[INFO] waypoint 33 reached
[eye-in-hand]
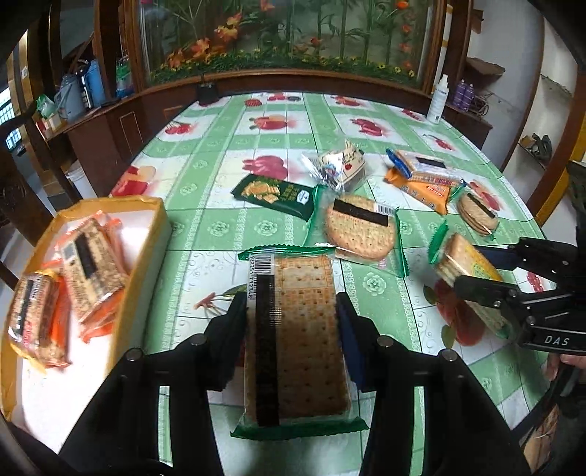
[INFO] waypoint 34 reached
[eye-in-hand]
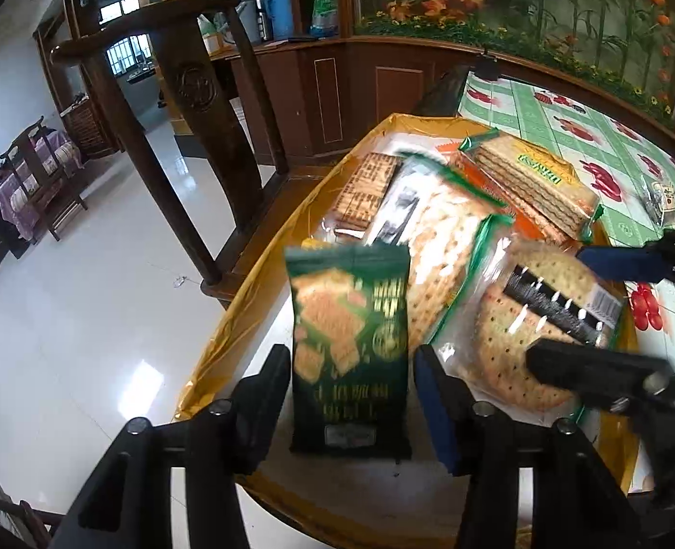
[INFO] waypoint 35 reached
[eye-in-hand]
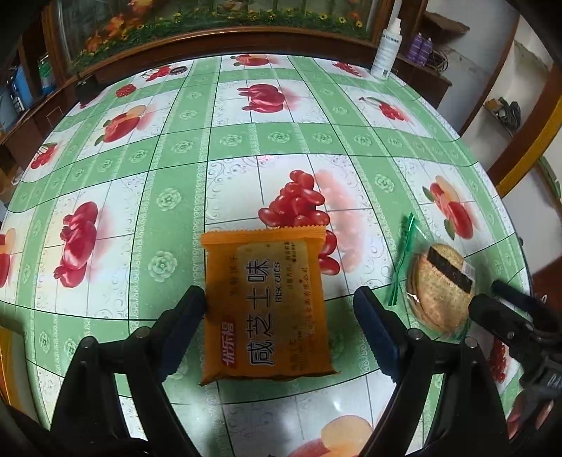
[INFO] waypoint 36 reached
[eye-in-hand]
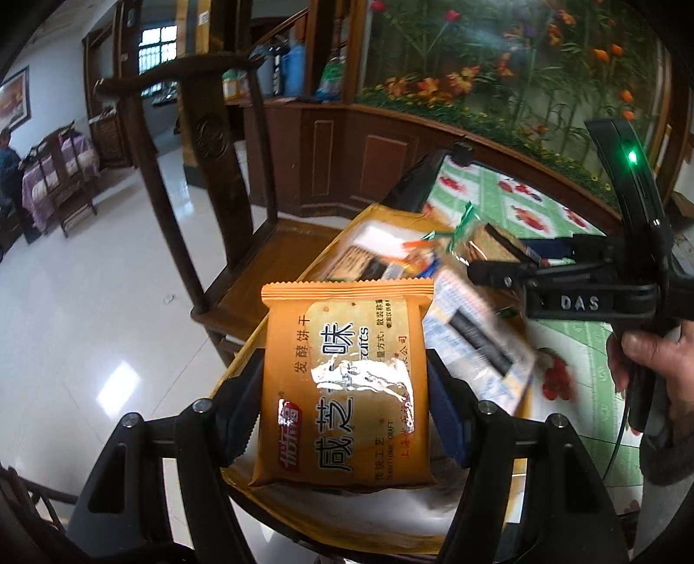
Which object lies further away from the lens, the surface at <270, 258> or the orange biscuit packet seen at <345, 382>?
I think the surface at <270, 258>.

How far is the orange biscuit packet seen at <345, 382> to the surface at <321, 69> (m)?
Best guess: 1.581 m.

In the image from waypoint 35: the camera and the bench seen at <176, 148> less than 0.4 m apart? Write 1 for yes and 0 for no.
1

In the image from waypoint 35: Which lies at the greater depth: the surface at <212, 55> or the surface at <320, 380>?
The surface at <212, 55> is the more distant one.

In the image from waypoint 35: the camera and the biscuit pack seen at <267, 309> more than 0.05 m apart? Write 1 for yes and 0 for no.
1

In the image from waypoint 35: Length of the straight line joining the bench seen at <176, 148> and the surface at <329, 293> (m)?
That's roughly 0.193 m.

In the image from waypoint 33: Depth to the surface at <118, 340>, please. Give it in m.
0.098 m.

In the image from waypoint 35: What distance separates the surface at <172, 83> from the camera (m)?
I'd say 0.269 m.

